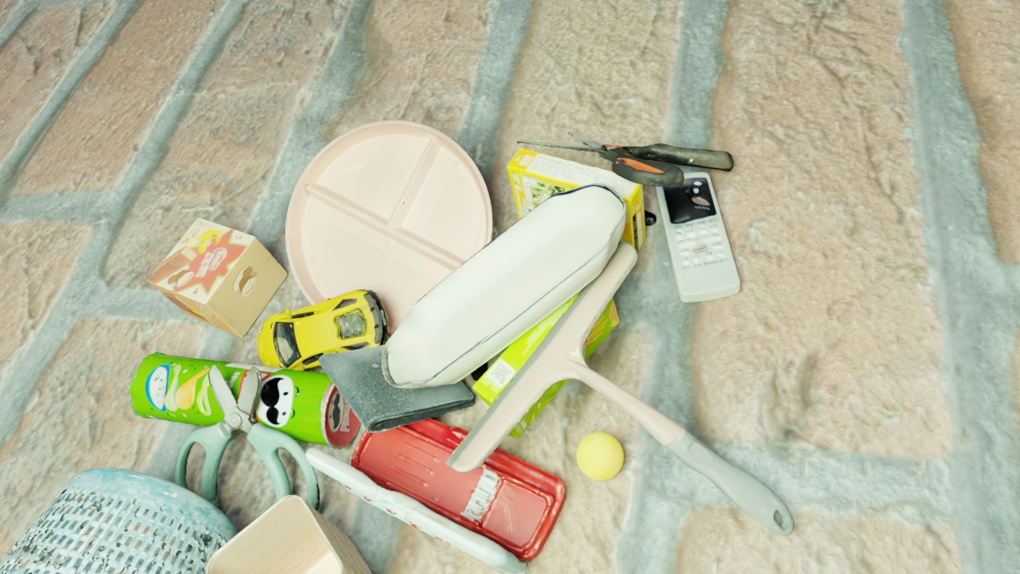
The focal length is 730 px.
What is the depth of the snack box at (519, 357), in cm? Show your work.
Opposite edges: (617, 310), (510, 433)
Physical size parallel to the image plane: about 14.8 cm
Size in the image = sqrt((617 - 510)^2 + (433 - 310)^2) = 163 px
Depth = focal length * physical size / size in the image = 730 * 14.8 / 163 = 66.3 cm
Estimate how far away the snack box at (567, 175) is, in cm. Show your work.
Opposite edges: (508, 174), (646, 211)
Physical size parallel to the image plane: about 14.6 cm
Size in the image = sqrt((646 - 508)^2 + (211 - 174)^2) = 143 px
Depth = focal length * physical size / size in the image = 730 * 14.6 / 143 = 74.5 cm
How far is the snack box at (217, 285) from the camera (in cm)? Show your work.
Opposite edges: (175, 244), (264, 308)
Physical size parallel to the image plane: about 12.3 cm
Size in the image = sqrt((264 - 175)^2 + (308 - 244)^2) = 110 px
Depth = focal length * physical size / size in the image = 730 * 12.3 / 110 = 81.6 cm
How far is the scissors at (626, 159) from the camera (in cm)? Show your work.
Opposite edges: (520, 143), (731, 170)
Physical size parallel to the image plane: about 21.7 cm
Size in the image = sqrt((731 - 520)^2 + (170 - 143)^2) = 213 px
Depth = focal length * physical size / size in the image = 730 * 21.7 / 213 = 74.4 cm
